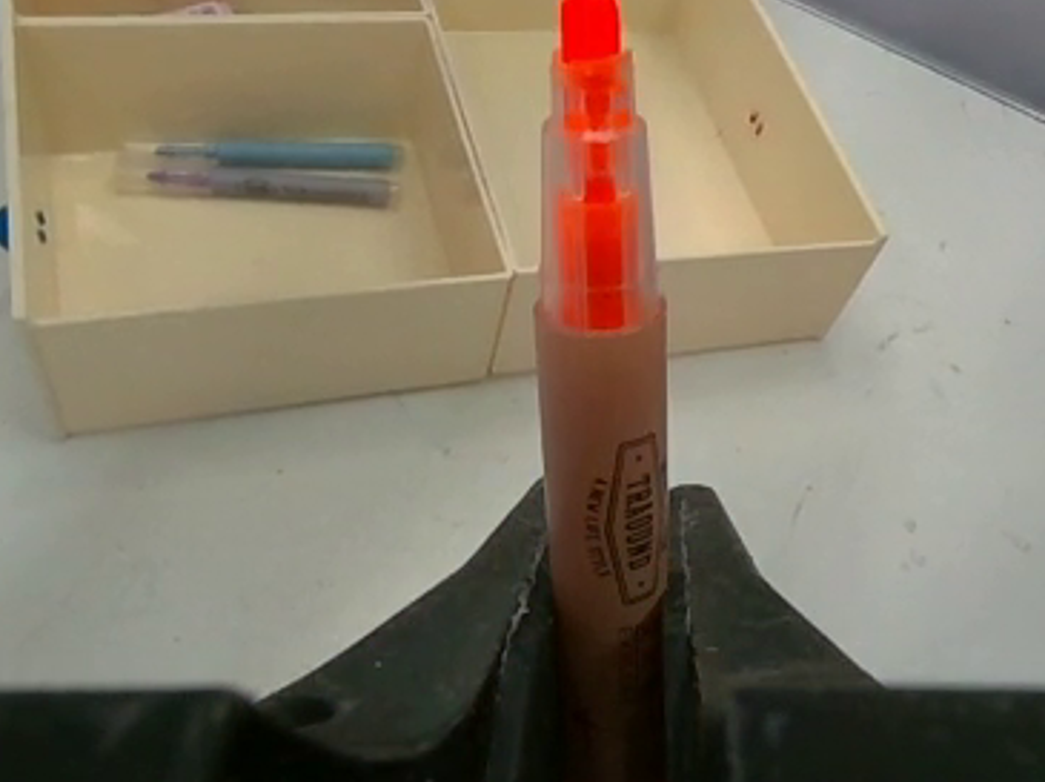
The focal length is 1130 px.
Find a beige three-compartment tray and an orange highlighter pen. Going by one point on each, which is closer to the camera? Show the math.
Beige three-compartment tray: pixel (382, 27), depth: about 48.5 cm
Orange highlighter pen: pixel (596, 279), depth: about 9.0 cm
Depths: 9.0 < 48.5
Closer: orange highlighter pen
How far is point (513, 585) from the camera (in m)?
0.104
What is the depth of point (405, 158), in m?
0.531
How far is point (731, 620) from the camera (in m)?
0.096
